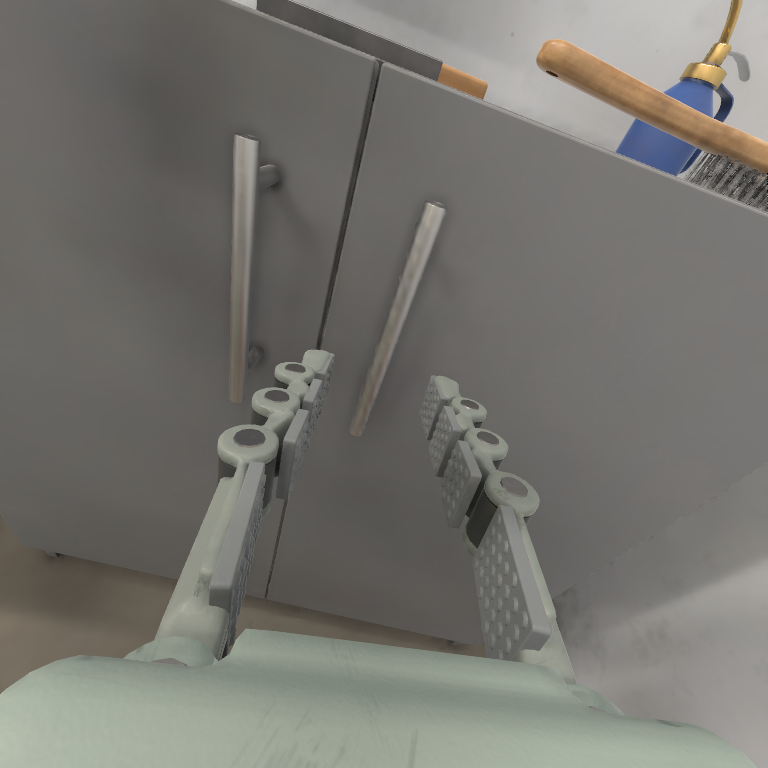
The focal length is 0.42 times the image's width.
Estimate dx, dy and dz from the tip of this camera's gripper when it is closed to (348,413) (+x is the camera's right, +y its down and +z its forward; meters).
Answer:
(-0.030, 0.018, 0.163)

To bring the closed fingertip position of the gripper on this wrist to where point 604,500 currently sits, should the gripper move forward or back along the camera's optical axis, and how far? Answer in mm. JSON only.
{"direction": "forward", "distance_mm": 202}

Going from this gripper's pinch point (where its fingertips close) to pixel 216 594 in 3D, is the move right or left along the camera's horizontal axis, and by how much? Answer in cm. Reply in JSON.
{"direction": "left", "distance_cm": 2.5}

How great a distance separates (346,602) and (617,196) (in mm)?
634

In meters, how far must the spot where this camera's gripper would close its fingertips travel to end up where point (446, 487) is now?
0.049

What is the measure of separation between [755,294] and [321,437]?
33.5 centimetres

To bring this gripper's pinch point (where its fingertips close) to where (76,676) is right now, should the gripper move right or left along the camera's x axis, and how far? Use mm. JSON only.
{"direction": "left", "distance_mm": 26}

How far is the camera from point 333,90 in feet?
0.578

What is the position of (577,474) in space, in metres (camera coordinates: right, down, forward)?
(0.186, 0.087, 0.332)

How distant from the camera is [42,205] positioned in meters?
0.225

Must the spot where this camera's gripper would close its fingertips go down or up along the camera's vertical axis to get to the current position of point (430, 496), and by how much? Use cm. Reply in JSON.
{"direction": "down", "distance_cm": 11.4}

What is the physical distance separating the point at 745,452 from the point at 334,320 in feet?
1.194

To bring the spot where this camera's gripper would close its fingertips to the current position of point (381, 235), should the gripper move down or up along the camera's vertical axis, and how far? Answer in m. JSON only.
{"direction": "up", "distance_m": 0.102}

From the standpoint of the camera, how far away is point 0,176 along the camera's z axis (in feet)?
0.712

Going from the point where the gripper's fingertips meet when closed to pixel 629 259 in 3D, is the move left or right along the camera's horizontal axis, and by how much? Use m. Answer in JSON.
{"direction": "right", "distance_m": 0.153}

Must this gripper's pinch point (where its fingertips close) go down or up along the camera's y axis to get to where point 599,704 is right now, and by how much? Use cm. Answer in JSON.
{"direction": "down", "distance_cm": 4.0}

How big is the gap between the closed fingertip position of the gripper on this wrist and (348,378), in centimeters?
14.2

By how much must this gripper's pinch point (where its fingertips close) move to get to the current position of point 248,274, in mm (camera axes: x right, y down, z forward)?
(-75, -71, 47)

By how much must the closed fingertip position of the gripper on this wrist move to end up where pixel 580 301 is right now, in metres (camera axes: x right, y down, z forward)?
(0.133, -0.063, 0.080)

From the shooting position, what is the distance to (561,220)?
202mm
